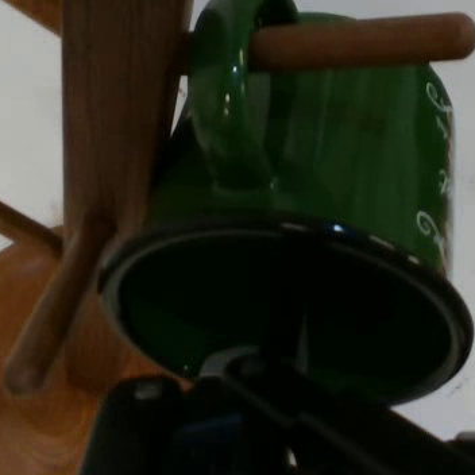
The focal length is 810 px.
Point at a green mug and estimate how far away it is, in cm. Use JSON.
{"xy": [302, 188], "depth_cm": 17.7}
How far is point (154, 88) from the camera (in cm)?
17.3
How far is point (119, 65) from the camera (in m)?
0.17
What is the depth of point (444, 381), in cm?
20.8
